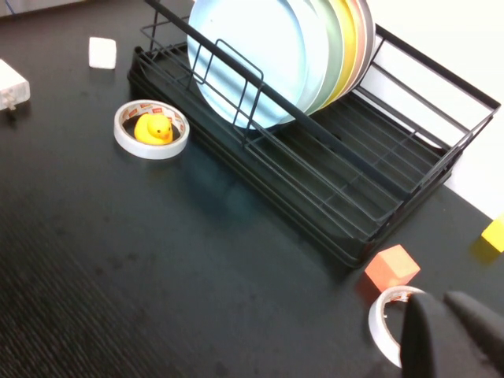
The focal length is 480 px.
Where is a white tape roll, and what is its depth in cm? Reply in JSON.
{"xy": [135, 108], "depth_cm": 61.1}
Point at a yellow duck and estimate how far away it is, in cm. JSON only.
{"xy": [153, 127], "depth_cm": 58.5}
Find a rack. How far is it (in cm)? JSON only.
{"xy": [316, 157], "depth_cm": 65.6}
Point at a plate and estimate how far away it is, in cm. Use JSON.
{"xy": [261, 29], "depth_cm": 57.6}
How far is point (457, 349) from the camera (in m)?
0.089
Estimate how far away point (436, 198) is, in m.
0.661
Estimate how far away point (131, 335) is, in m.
0.430
